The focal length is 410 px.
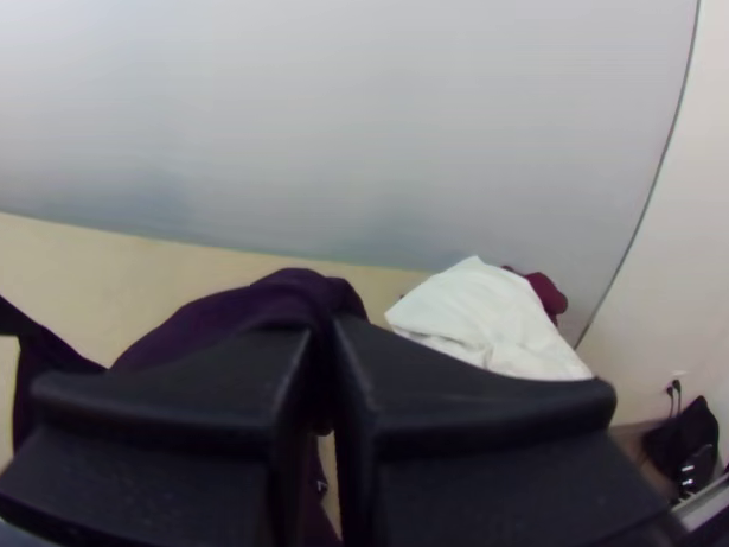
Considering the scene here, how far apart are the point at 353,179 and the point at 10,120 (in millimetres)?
789

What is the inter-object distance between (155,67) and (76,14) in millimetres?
209

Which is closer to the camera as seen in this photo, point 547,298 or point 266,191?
point 547,298

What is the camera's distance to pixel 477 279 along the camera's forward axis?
497 millimetres

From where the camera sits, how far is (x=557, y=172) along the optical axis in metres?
0.652

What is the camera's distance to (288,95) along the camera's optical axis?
0.589 m

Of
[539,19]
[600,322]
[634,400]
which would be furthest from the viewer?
[634,400]

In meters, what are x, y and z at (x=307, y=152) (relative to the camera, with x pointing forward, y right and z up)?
(0.650, -0.093, 0.200)

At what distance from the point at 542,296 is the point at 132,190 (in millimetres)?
766

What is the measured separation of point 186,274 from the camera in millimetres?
567

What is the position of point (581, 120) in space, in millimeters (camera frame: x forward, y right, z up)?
(590, 378, 245)

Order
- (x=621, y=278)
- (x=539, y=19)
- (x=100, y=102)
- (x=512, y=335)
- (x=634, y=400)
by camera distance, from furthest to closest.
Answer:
(x=634, y=400) > (x=621, y=278) > (x=100, y=102) > (x=539, y=19) > (x=512, y=335)

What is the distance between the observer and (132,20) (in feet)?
1.637

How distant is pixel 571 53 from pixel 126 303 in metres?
0.777

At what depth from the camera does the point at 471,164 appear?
25.68 inches

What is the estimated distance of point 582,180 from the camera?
2.159 feet

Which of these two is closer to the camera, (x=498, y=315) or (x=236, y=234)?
(x=498, y=315)

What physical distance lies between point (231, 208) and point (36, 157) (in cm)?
49.6

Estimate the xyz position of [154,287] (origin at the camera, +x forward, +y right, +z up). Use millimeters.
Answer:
(535, -301, -28)

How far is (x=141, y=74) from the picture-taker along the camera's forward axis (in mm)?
561

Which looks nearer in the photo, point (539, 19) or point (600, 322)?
point (539, 19)

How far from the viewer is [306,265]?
619mm

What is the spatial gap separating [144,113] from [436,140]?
516 millimetres
